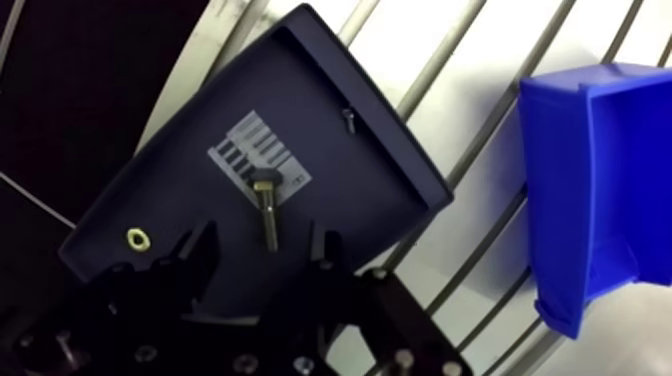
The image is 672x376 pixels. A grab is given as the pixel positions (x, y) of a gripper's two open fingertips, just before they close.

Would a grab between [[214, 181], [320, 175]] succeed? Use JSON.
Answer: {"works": true}

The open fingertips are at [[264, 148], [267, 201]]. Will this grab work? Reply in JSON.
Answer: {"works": true}

